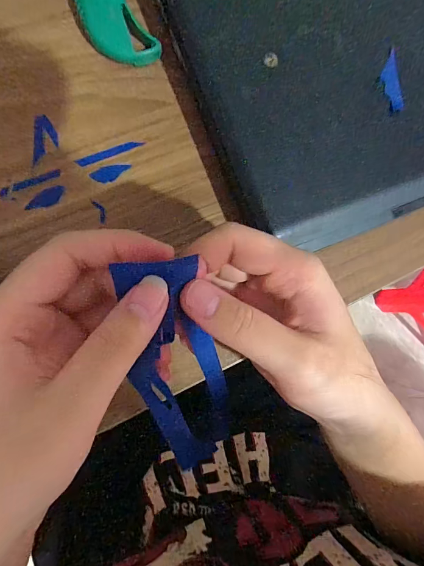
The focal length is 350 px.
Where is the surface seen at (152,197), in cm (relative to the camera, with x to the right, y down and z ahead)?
(-4.2, -6.1, 25.0)

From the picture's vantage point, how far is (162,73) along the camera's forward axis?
0.25 metres

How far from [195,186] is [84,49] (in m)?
0.12

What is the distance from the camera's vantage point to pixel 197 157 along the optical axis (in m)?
0.25

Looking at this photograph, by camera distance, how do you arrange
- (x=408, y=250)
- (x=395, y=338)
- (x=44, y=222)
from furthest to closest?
(x=395, y=338) → (x=408, y=250) → (x=44, y=222)

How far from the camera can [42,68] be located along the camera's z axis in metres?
0.24

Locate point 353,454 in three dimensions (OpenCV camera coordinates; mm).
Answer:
(84, 102, 209)

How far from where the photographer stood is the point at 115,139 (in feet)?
0.81

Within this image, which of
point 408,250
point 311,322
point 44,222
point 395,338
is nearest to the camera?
point 311,322

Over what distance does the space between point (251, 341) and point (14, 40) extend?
0.857 ft

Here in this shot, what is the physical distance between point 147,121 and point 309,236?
0.458 feet

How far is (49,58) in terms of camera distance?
0.24 m

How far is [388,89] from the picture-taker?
24.1 cm

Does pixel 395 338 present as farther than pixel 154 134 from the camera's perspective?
Yes

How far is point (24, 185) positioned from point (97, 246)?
0.440 ft

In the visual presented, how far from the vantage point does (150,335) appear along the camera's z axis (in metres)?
0.13

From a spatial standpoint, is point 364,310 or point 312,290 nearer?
point 312,290

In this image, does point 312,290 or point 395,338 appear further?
point 395,338

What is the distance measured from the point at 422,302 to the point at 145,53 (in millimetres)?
1301

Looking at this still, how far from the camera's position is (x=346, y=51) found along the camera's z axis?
0.801 feet

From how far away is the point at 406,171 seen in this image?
0.811 ft

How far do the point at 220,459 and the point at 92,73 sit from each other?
0.35m

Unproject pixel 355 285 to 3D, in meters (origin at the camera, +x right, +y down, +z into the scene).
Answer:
(0.109, 0.002, 0.268)
